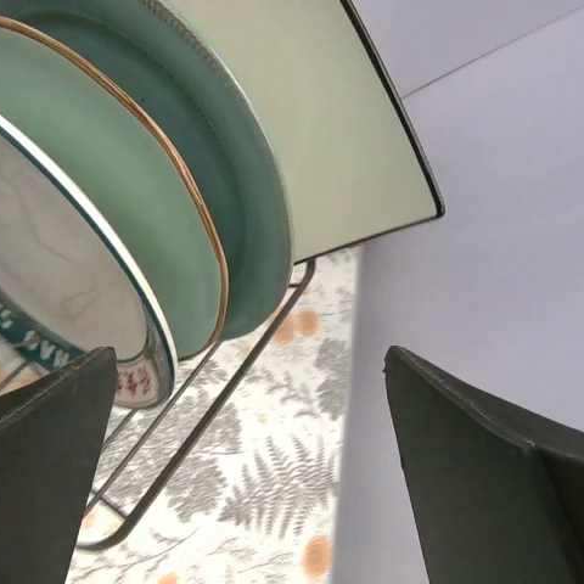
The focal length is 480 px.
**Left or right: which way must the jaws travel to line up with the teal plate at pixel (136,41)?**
left

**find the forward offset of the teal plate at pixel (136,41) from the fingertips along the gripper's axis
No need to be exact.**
5 inches

